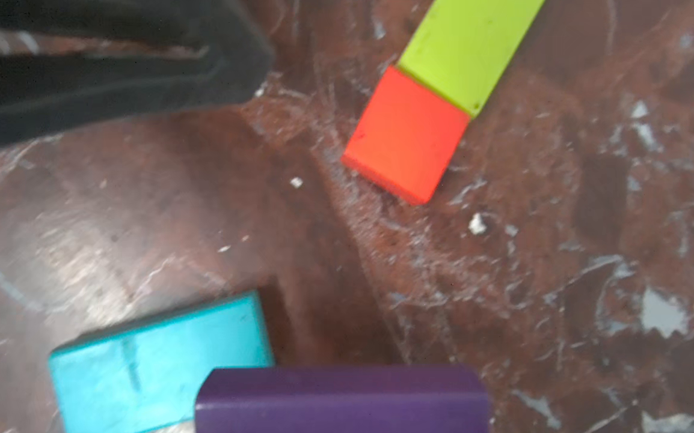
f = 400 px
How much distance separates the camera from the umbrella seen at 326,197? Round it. I can't see the umbrella here.
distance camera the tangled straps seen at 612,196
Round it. I'd need a view that shows the tangled straps, and this one doesn't.
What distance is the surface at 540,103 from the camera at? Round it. Somewhere near 15 centimeters.
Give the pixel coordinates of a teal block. 157,370
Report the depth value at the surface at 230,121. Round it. Estimated at 13 centimeters.
